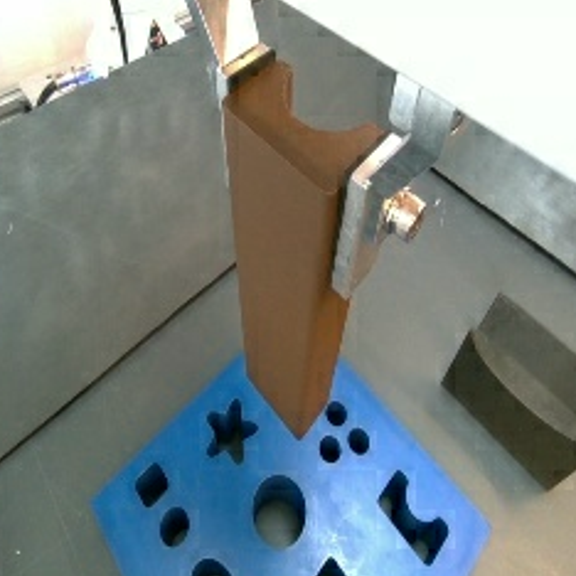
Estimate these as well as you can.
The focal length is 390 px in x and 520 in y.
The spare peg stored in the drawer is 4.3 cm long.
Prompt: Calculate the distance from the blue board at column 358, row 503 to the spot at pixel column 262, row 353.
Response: 16.3 cm.

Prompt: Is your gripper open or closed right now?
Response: It is partly open, with its jaws held apart by the brown block between them.

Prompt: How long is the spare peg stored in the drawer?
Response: 4.3 cm

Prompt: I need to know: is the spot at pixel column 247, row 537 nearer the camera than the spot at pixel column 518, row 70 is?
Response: No.

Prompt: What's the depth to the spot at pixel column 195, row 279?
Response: 45.5 cm.

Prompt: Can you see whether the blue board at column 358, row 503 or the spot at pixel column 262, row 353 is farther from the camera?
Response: The blue board at column 358, row 503.

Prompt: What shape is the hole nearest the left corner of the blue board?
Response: It is roughly a square with rounded corners.

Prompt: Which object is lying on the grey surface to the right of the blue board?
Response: A dark grey block with a curved cut-out is lying to the right of the blue board.

